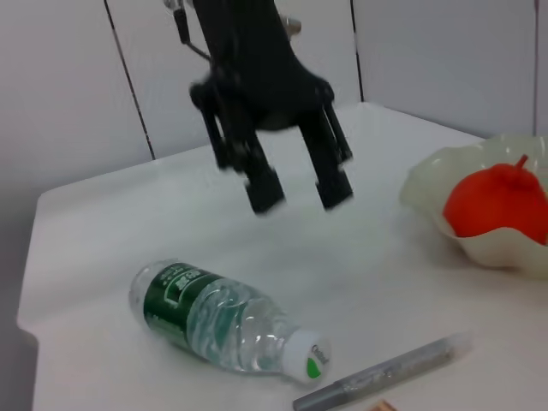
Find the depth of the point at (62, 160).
From the lens, the point at (62, 160) is about 33.4 in away.
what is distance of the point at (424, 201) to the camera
Relative to the camera, the point at (424, 201) sits at a depth of 18.8 in.
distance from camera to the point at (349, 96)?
In camera coordinates, the point at (349, 96) has a depth of 38.4 in.
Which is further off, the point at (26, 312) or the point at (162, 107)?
Of the two, the point at (26, 312) and the point at (162, 107), the farther is the point at (162, 107).
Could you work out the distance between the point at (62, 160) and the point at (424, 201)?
The point at (62, 160) and the point at (424, 201) are 24.2 in apart.
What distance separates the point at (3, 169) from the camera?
The distance from the camera to the point at (3, 169) is 32.3 in.
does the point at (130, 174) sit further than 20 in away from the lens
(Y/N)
Y
